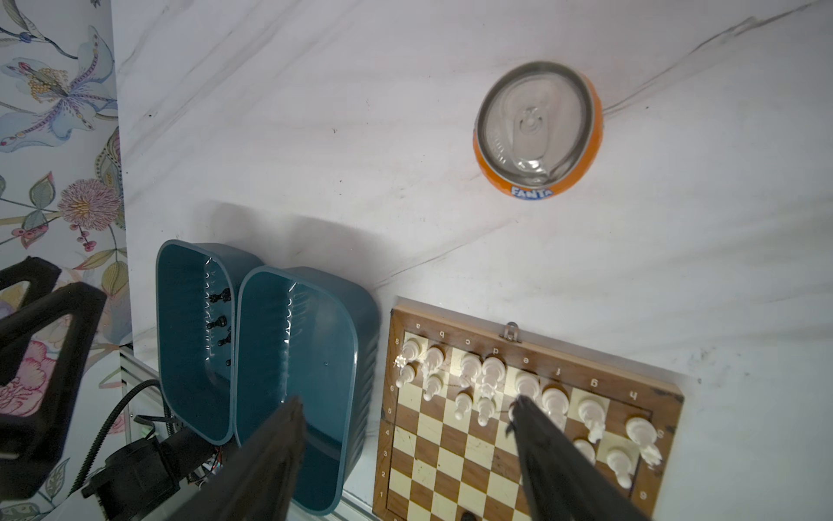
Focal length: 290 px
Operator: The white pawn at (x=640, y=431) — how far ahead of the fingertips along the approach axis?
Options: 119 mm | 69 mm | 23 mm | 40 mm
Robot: 69 mm
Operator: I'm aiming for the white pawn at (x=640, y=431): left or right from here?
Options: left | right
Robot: right
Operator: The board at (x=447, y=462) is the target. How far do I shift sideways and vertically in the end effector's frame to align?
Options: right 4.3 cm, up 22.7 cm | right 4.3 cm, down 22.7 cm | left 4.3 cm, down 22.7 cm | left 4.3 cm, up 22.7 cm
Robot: right 4.3 cm, down 22.7 cm
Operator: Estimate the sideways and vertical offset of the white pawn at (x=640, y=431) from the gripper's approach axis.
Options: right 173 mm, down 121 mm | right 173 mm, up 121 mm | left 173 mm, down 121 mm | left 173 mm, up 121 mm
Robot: right 173 mm, down 121 mm
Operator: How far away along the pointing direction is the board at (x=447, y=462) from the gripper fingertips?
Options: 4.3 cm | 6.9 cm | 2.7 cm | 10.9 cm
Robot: 10.9 cm
